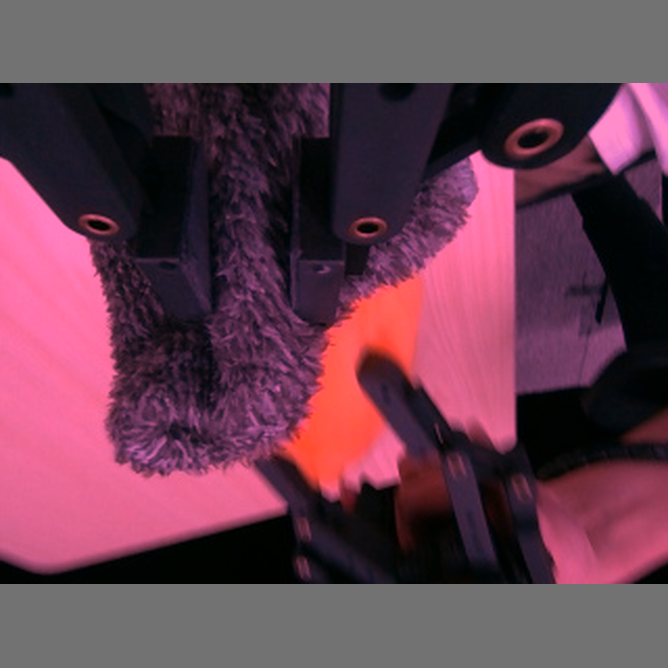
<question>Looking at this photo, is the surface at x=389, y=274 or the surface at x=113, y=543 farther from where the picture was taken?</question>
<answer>the surface at x=113, y=543</answer>
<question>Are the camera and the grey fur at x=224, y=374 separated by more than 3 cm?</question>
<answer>yes</answer>
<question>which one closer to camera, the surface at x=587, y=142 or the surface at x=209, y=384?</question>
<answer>the surface at x=209, y=384</answer>
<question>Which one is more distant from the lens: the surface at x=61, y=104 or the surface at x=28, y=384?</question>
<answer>the surface at x=28, y=384</answer>
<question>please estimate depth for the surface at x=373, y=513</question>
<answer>~21.1 cm</answer>
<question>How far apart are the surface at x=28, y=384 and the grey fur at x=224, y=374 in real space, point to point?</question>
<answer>~31.8 cm</answer>
